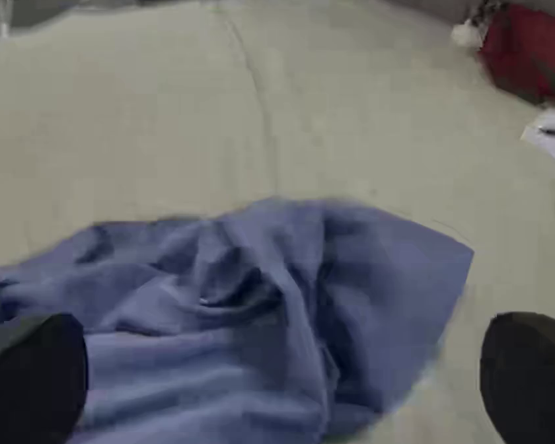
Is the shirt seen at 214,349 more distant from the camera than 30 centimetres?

no

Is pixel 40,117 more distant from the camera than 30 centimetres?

yes

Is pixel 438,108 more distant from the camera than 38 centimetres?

yes

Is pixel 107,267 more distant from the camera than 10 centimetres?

yes

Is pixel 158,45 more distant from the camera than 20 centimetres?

yes

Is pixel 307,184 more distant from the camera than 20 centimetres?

yes

